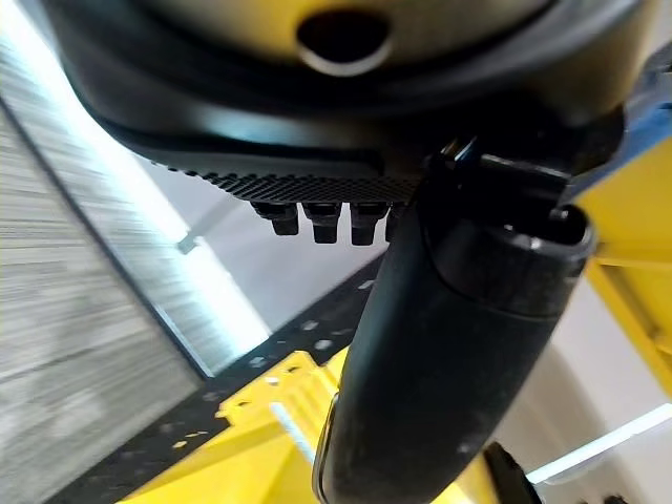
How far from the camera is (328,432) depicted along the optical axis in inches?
3.73

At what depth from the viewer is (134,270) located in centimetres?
88.6

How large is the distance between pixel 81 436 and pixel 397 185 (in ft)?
2.554

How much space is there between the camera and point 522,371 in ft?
0.225

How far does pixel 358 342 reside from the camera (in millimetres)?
79

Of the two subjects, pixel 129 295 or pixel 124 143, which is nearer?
pixel 124 143

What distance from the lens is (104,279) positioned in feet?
2.609

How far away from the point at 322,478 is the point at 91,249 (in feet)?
3.213

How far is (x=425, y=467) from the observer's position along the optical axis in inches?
3.06

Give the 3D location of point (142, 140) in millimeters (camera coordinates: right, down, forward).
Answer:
(-40, -25, 61)

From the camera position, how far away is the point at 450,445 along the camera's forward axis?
0.243 feet

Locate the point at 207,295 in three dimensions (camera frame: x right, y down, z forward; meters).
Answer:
(-0.481, 0.095, 1.069)

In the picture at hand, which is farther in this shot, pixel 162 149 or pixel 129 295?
pixel 129 295

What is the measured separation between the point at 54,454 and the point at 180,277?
56.7 cm

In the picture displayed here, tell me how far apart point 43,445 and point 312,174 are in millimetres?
744

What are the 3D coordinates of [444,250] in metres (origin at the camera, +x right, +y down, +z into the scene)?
(0.018, -0.003, 0.061)

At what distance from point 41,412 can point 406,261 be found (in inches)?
30.16

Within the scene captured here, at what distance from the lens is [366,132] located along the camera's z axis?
5.7 cm

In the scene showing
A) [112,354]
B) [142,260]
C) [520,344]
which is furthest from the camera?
[142,260]

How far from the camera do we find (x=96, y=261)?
31.63 inches

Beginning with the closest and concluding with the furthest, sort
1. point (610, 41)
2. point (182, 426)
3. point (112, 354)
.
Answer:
point (610, 41) < point (182, 426) < point (112, 354)

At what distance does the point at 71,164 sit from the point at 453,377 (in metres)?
1.243

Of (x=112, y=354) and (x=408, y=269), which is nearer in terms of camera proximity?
(x=408, y=269)
